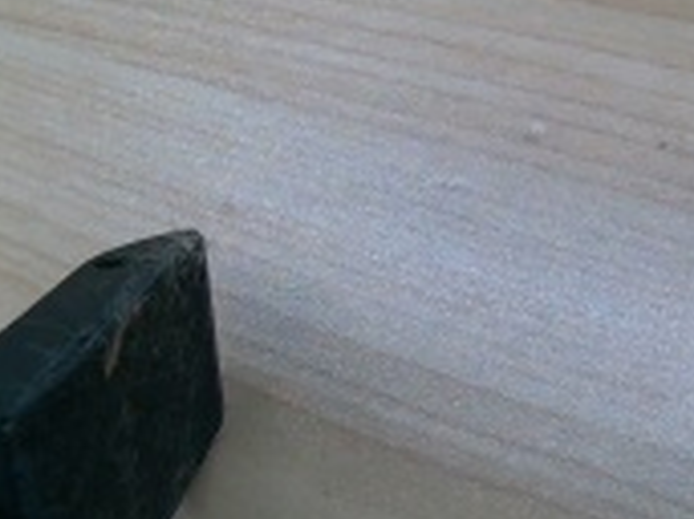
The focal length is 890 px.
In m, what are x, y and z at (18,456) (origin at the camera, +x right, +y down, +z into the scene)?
(-0.021, 0.013, 0.063)

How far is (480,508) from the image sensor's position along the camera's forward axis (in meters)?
0.10

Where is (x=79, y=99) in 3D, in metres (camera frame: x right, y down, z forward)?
(-0.036, -0.022, 0.129)

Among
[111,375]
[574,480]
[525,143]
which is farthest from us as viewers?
[525,143]

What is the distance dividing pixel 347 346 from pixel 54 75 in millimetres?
60

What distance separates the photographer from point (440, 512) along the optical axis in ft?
0.32

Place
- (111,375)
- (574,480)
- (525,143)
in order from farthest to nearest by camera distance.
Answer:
1. (525,143)
2. (574,480)
3. (111,375)

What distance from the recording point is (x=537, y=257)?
0.11 metres

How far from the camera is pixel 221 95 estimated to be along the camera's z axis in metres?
0.13

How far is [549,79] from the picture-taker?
0.392 ft

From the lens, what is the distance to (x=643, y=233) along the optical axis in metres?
0.11

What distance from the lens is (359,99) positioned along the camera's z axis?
0.402 feet

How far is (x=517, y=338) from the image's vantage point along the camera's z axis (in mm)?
104

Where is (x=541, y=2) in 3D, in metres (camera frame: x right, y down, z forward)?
(0.028, -0.038, 0.126)

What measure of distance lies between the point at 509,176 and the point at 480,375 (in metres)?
0.03

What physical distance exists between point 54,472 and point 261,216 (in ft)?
0.18

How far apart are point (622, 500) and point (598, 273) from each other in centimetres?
2.8

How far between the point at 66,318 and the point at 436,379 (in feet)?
0.14

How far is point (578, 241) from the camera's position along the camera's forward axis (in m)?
0.11

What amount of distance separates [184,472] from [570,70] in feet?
0.24

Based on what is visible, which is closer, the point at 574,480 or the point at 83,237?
the point at 574,480

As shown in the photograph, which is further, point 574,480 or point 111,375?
point 574,480

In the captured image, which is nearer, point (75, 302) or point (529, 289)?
point (75, 302)
